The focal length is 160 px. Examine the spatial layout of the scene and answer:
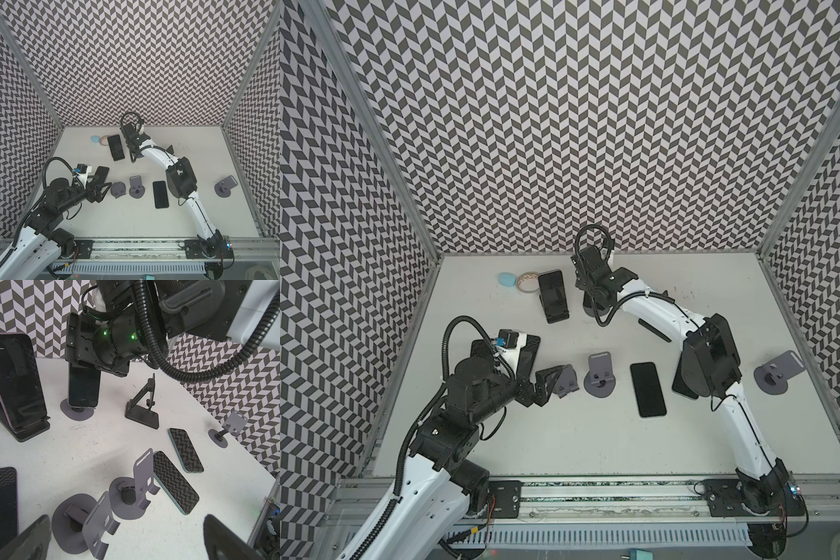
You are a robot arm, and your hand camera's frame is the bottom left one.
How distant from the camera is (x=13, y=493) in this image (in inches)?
8.83

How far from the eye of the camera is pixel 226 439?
654mm

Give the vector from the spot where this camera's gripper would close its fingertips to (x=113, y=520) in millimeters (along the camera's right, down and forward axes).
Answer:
(-34, 100, 159)

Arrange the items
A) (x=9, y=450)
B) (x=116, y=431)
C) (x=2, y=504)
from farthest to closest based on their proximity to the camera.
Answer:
(x=116, y=431), (x=9, y=450), (x=2, y=504)

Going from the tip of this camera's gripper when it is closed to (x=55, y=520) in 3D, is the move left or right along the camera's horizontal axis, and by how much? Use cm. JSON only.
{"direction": "left", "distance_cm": 12.7}

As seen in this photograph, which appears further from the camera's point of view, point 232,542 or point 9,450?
point 9,450

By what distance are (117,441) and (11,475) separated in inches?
9.12

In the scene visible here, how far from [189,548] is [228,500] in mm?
196

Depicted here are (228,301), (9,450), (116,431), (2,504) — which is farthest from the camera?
(116,431)

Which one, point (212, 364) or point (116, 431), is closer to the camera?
point (116, 431)

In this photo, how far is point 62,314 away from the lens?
48.9cm

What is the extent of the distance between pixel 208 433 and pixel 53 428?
1.771 ft

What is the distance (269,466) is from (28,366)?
2.867 ft

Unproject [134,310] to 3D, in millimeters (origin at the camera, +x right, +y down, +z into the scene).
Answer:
(-8, -118, 192)

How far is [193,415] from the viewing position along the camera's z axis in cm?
66.4

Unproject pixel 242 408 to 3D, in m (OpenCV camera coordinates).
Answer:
(0.429, -0.044, 0.723)

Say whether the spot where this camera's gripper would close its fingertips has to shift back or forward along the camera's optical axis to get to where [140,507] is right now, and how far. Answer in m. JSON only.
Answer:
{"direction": "forward", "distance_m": 0.165}

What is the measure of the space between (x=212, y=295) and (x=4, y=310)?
0.51 metres

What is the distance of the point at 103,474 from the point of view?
1.058 ft

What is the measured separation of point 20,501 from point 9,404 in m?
0.15

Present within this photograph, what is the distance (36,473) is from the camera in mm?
263

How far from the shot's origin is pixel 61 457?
0.998ft

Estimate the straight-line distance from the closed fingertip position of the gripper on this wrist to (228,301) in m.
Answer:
0.19

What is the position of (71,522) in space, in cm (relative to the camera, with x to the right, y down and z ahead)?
(-11.4, 15.9, 23.5)

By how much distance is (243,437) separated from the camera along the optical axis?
734 mm

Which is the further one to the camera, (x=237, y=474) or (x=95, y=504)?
(x=237, y=474)

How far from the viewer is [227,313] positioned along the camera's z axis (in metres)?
0.16
